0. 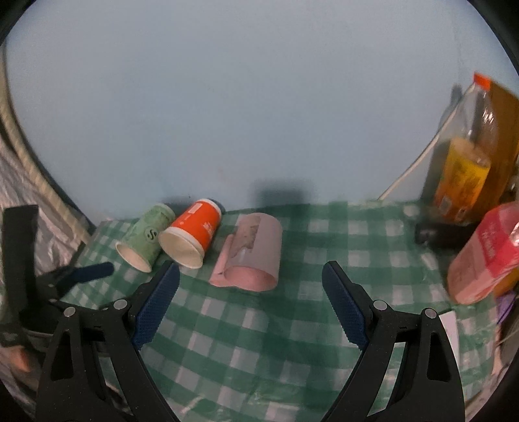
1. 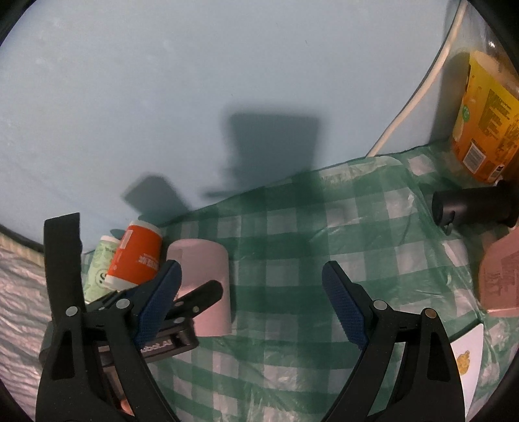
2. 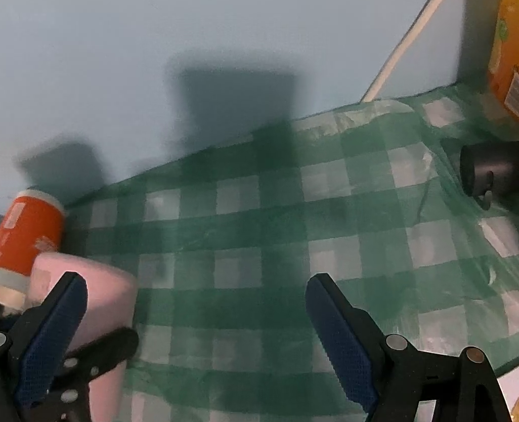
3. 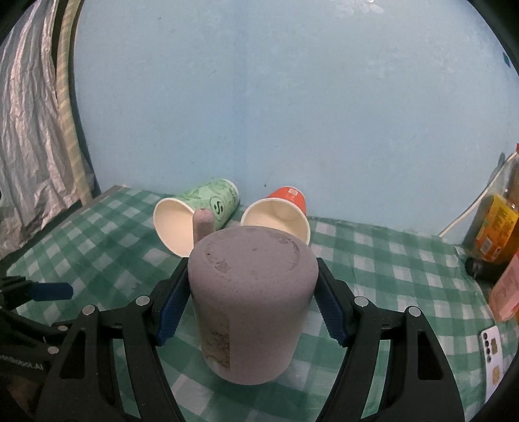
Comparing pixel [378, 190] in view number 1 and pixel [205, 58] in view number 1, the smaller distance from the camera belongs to pixel [205, 58] in view number 1.
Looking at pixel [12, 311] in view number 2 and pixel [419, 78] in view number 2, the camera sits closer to pixel [419, 78] in view number 2.
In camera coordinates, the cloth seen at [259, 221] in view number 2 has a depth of 229 mm.
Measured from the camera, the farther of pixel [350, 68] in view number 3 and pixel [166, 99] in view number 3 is pixel [166, 99] in view number 3.
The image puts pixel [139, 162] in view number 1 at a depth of 187 mm.
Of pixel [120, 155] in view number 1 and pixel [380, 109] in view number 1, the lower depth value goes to pixel [380, 109] in view number 1.
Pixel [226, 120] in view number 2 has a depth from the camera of 237 mm.
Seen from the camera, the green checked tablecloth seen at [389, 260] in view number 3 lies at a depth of 250 mm.
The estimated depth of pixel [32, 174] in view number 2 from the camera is 244 mm.
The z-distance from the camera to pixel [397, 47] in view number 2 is 190 mm.
